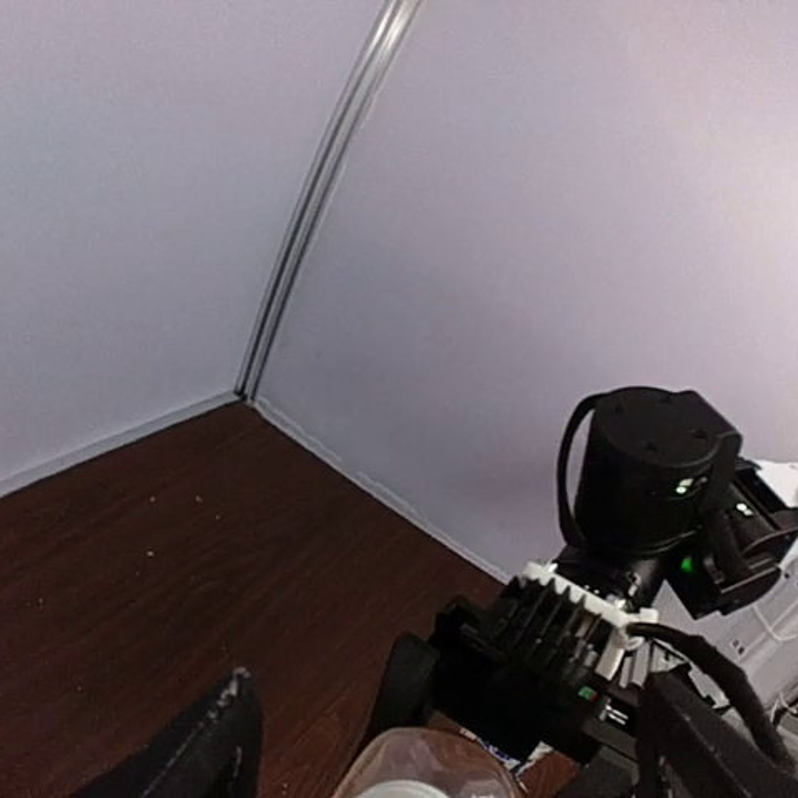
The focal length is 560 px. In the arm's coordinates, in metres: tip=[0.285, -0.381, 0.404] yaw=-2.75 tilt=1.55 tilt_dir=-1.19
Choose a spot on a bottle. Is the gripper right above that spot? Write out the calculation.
Bottle: at (413, 763)
Where the gripper would land: (386, 780)
Error right in the picture ≈ 0.007 m
Error up in the picture ≈ 0.006 m
Picture right, in the arm's axes = (cos(yaw), sin(yaw)) = (cos(-2.75), sin(-2.75)) = (-0.924, -0.382)
Picture up, in the arm's axes = (-sin(yaw), cos(yaw)) = (0.382, -0.924)
Move = error right × picture right + error up × picture up = 0.007 × (-0.924, -0.382) + 0.006 × (0.382, -0.924) = (-0.004, -0.008) m
Goal = tip + move = (0.285, -0.381) + (-0.004, -0.008) = (0.281, -0.389) m
Length of the move = √((-0.004)² + (-0.008)²) = 0.009 m
Lined up (within 0.02 m)? 0.009 < 0.02, so yes
